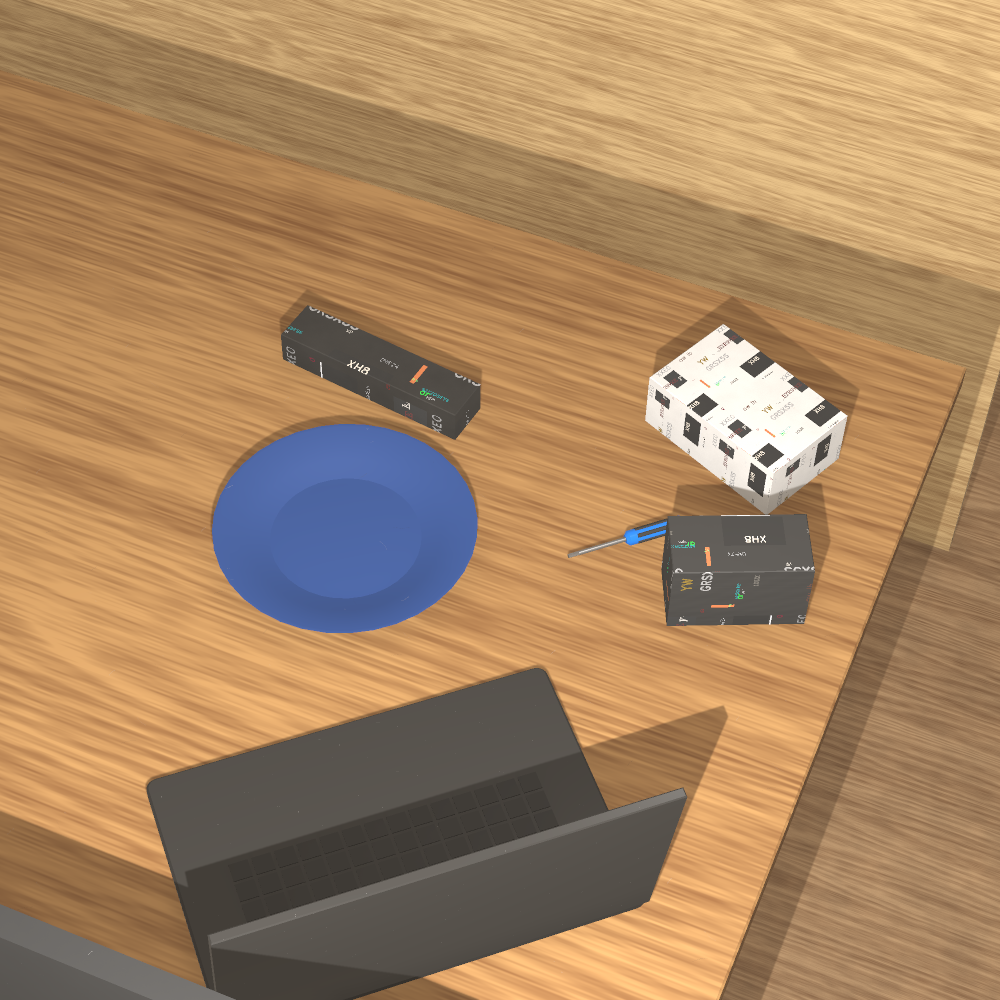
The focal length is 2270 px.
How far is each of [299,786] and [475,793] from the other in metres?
0.145

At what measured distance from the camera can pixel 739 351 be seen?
2.103 m

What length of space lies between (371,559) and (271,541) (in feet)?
0.303

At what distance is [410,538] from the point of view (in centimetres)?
203.5

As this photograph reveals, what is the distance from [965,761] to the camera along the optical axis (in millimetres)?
2704

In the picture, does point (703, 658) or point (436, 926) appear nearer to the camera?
point (436, 926)

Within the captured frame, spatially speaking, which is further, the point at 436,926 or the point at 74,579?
the point at 74,579

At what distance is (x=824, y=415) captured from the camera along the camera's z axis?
205.6 cm

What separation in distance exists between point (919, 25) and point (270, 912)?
1.142 m

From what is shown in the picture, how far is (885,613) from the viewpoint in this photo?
2838 millimetres

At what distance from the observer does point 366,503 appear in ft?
6.756

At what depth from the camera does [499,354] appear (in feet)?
7.154

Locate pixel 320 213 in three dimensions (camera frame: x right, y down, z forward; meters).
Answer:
(-0.182, -0.290, 2.297)

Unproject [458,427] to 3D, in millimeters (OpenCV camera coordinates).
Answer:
(-39, -67, 2105)

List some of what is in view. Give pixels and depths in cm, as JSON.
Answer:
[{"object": "box", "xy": [381, 372], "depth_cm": 211.5}, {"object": "plate", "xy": [344, 528], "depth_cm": 204.1}]

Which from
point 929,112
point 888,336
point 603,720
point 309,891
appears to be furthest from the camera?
point 888,336

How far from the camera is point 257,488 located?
205.5 centimetres

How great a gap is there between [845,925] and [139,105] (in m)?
1.340
